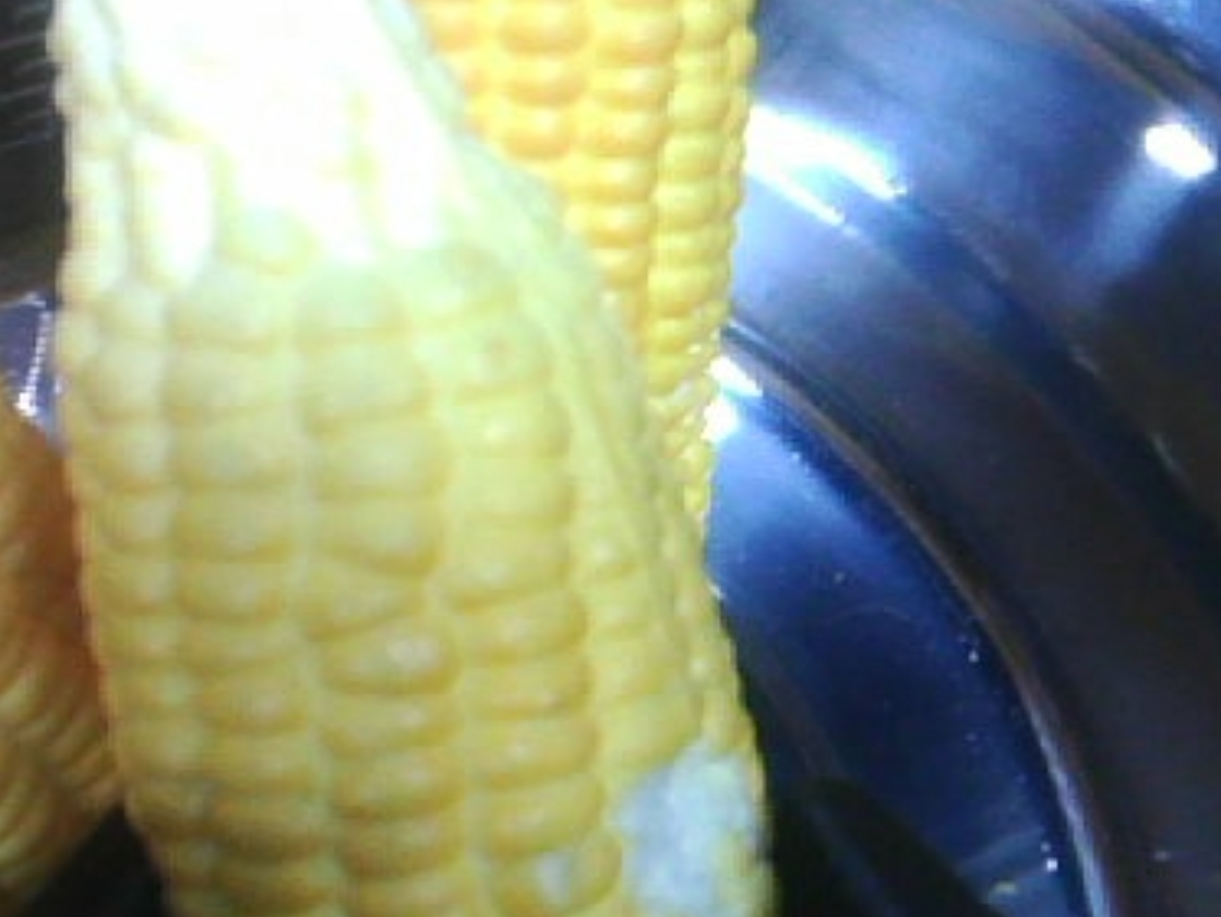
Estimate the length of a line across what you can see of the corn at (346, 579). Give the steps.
Physical size ≈ 3.6 cm
Opposite edges: (97, 636), (682, 503)
Size in pixels = √((682 − 97)² + (636 − 503)²) = 600 px
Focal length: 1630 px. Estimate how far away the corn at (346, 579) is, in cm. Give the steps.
Depth = focal length × physical size ÷ size in pixels = 1630 × 3.6 ÷ 600 = 9.8 cm
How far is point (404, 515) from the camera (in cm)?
8.9
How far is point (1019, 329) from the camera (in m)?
0.186
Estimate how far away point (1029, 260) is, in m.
0.180
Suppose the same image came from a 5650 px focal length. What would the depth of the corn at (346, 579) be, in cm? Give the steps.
Depth = focal length × physical size ÷ size in pixels = 5650 × 3.6 ÷ 600 = 33.9 cm
